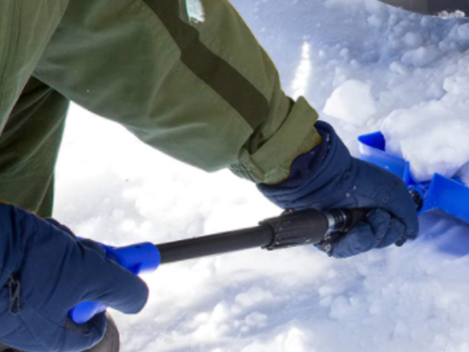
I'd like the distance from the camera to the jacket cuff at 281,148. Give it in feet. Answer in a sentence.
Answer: The estimated depth of the jacket cuff at 281,148 from the camera is 4.1 feet.
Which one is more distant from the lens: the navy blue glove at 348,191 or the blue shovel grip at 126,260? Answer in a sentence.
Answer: Comparing the navy blue glove at 348,191 with the blue shovel grip at 126,260, the object at greater depth is the navy blue glove.
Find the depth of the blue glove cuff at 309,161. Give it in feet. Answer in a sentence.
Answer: In this image, the depth of the blue glove cuff at 309,161 is roughly 4.2 feet.
